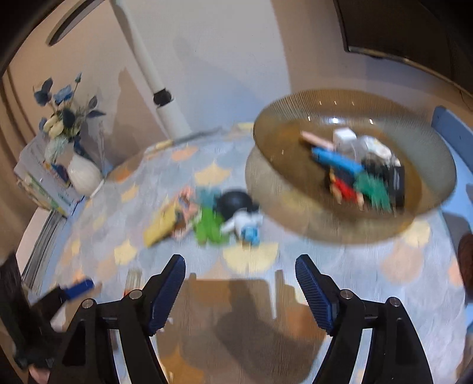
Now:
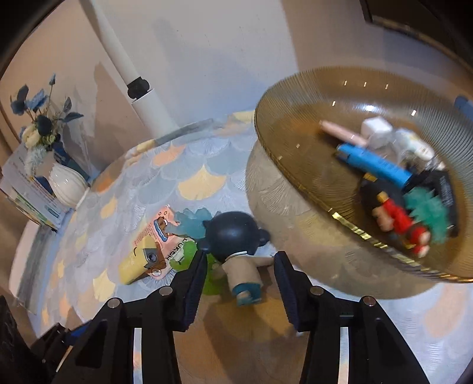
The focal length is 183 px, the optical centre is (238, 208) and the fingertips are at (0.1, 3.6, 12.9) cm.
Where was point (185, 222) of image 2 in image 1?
[204, 196]
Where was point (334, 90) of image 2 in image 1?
[314, 109]
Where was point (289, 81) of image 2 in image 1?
[280, 102]
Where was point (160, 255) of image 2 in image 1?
[183, 218]
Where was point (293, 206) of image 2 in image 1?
[278, 187]
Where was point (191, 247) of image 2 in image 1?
[207, 211]
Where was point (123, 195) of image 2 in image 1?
[144, 183]
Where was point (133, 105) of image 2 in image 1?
[157, 110]
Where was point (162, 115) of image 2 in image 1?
[181, 121]
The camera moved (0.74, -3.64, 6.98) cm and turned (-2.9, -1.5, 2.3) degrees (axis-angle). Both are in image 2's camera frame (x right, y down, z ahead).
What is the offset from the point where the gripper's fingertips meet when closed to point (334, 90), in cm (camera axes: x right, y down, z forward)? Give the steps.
In image 1: (314, 109)
Lens distortion: too large to triangulate
Depth: about 15.9 cm
Right of the camera: about 11.3 cm
Down from the camera: about -13.9 cm
Offset = (right, down, depth) - fingertips = (11.3, -13.9, 15.9) - (0.1, 3.6, 12.9) = (11.2, -17.5, 3.0) cm
Would closing now pinch that exact spot? no
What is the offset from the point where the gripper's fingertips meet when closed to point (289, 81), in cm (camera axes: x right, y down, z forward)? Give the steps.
In image 1: (280, 102)
Lens distortion: too large to triangulate
Depth: about 15.7 cm
Right of the camera: about 5.5 cm
Down from the camera: about -13.9 cm
Offset = (right, down, depth) - fingertips = (5.5, -13.9, 15.7) - (0.1, 3.6, 12.9) = (5.4, -17.5, 2.8) cm
Would closing now pinch that exact spot? no
